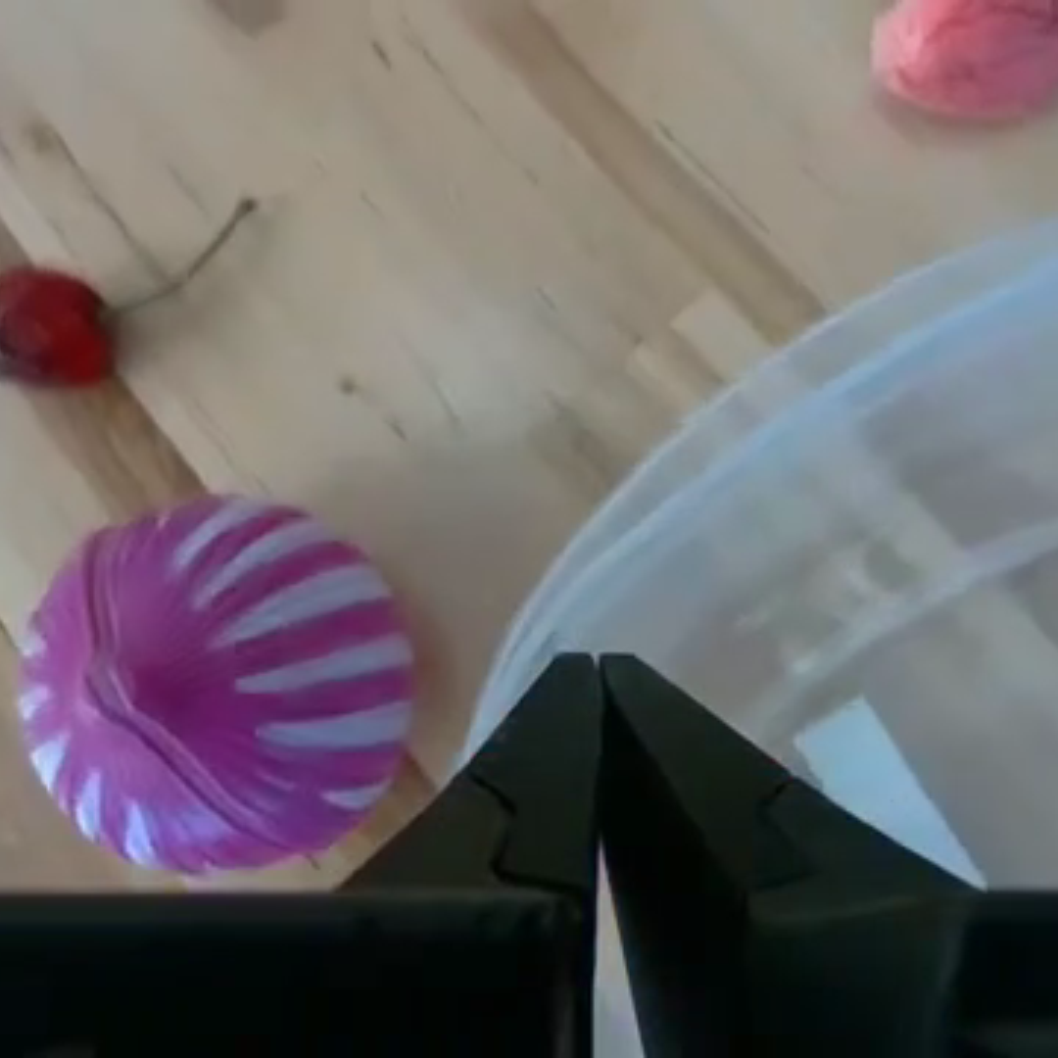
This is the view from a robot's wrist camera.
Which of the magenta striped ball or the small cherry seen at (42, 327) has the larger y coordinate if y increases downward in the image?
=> the magenta striped ball
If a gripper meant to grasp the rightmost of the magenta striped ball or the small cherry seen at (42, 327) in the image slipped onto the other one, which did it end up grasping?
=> the small cherry
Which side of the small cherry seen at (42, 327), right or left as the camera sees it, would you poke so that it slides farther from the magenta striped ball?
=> right
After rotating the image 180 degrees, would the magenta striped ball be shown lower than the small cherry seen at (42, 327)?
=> no
